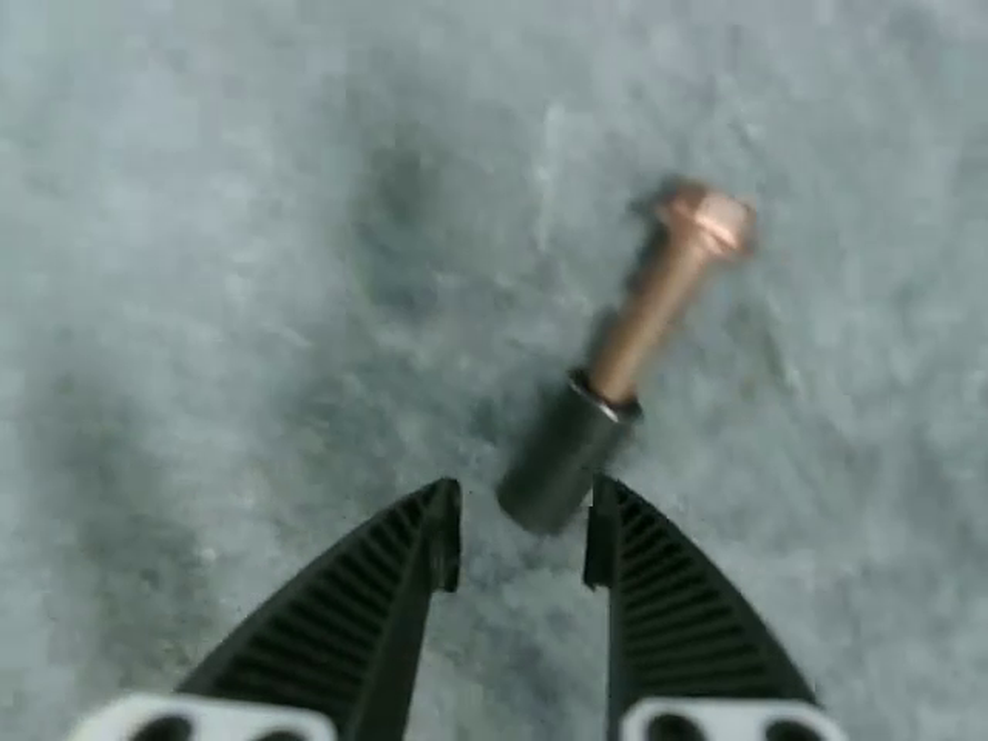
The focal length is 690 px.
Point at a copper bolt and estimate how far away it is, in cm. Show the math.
Location: (707, 223)
Edge pixels: (589, 376), (727, 196)
Size in pixels = sqrt((727 - 589)^2 + (376 - 196)^2) = 227 px
Actual size ≈ 4.6 cm
Depth = focal length * actual size / size in pixels = 690 * 4.6 / 227 = 14.0 cm
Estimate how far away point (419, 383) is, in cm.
17.4
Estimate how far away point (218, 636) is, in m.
0.225
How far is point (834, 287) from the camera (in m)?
0.126
